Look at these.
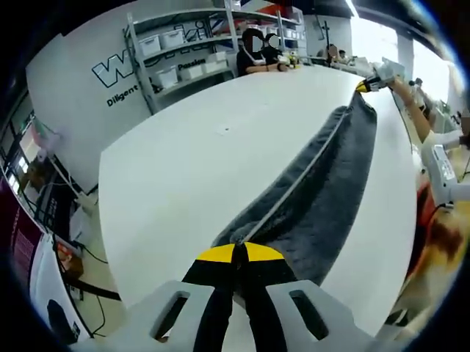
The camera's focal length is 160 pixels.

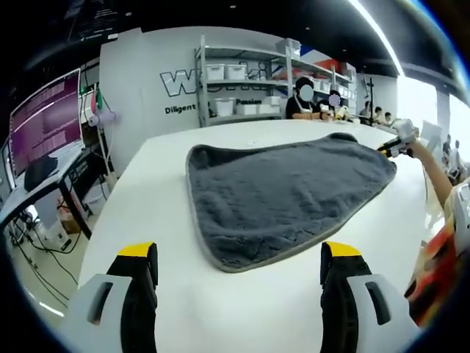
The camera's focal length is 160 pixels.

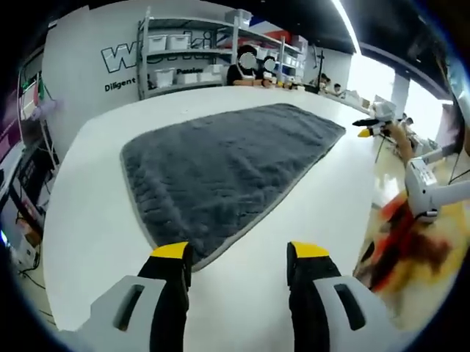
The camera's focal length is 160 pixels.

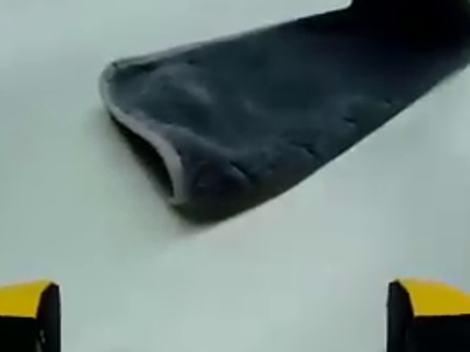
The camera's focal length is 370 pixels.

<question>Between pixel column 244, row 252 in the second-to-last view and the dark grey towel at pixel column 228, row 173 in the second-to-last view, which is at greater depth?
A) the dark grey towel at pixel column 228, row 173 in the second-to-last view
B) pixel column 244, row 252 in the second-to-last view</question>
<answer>A)</answer>
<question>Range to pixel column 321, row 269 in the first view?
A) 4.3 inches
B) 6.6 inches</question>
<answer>B)</answer>
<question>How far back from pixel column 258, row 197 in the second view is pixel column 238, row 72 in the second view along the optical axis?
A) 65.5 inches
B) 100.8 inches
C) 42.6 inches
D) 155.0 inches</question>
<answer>A)</answer>
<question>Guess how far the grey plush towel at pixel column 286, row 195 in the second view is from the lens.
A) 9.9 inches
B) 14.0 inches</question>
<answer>A)</answer>
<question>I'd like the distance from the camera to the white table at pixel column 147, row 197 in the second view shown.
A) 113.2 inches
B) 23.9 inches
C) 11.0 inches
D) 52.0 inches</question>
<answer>C)</answer>
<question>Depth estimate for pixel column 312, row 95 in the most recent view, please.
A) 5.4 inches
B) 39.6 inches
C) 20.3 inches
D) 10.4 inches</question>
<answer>D)</answer>
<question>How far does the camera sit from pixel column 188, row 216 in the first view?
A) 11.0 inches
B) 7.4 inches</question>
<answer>A)</answer>
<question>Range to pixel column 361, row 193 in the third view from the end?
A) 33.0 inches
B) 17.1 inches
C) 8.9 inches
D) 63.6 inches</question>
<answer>C)</answer>
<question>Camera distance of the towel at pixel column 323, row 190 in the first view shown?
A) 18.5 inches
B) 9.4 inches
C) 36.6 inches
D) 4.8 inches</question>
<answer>B)</answer>
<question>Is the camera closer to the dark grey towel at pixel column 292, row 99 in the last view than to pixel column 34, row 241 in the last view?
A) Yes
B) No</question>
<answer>B)</answer>
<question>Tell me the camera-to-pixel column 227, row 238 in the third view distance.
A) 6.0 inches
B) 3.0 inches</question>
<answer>A)</answer>
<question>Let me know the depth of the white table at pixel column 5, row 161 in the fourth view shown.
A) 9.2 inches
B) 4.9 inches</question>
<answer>A)</answer>
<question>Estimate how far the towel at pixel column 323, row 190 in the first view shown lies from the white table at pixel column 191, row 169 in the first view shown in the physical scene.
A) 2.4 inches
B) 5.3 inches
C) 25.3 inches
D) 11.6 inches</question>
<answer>D)</answer>
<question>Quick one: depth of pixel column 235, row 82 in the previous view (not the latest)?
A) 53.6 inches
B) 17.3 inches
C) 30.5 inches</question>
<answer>A)</answer>
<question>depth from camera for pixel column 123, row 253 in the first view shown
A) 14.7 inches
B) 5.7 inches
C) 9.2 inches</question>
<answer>C)</answer>
